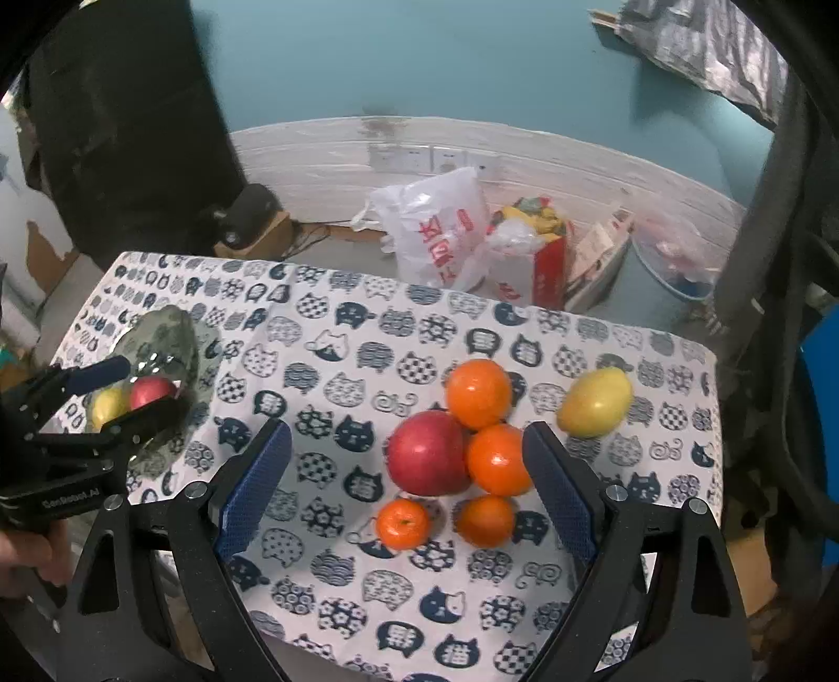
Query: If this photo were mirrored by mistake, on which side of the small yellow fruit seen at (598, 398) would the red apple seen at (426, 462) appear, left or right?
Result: Right
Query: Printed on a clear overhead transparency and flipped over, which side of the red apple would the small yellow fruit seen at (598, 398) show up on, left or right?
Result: Left
